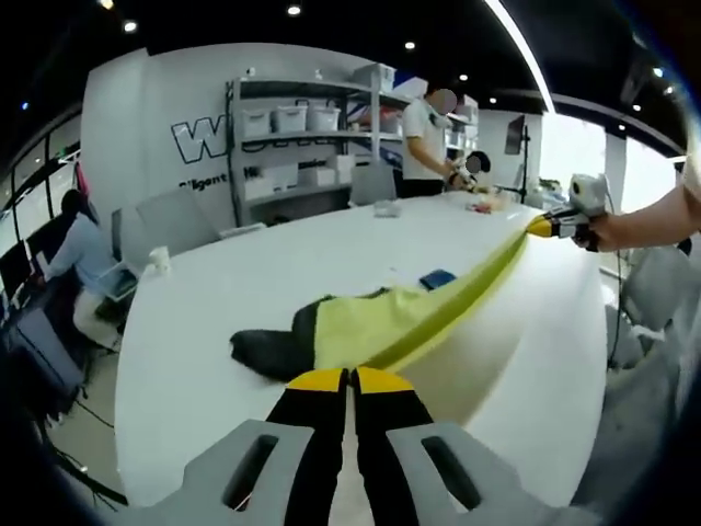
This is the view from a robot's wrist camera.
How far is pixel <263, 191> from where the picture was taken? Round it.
1.9 m
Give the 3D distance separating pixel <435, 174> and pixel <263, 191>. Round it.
1.4 m
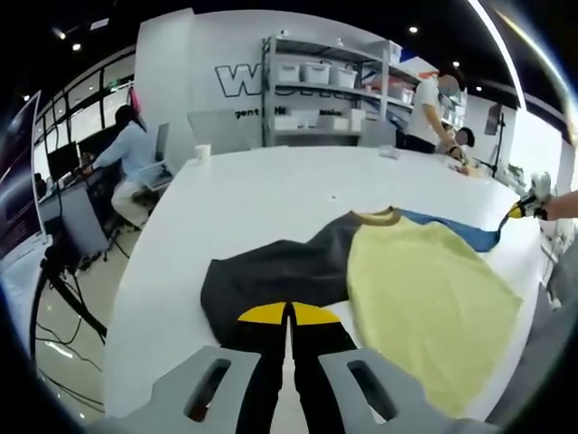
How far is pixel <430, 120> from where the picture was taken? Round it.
1.0 m
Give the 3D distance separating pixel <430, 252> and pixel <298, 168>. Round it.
0.5 m
